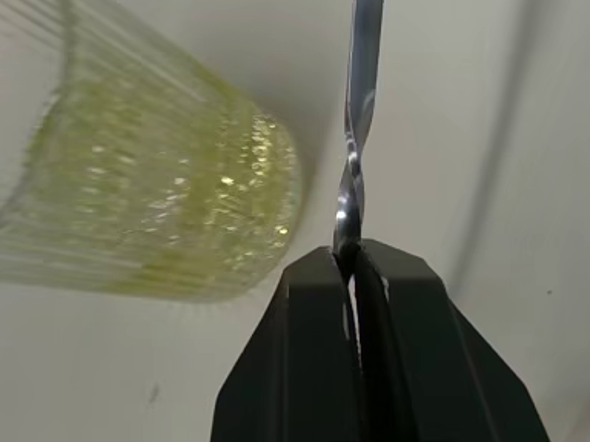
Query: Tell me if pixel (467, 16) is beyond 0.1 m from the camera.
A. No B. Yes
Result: B
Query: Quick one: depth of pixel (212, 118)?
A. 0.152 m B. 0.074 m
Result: A
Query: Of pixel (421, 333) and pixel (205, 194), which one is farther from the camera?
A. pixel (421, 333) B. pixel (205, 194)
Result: B
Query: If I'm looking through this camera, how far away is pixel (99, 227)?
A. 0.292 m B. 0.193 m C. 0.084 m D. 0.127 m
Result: D
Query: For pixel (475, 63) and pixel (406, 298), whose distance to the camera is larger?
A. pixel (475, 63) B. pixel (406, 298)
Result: A
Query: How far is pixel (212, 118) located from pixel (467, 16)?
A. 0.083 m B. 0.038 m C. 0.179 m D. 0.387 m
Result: A
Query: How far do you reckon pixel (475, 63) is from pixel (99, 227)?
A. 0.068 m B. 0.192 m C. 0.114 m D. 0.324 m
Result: C
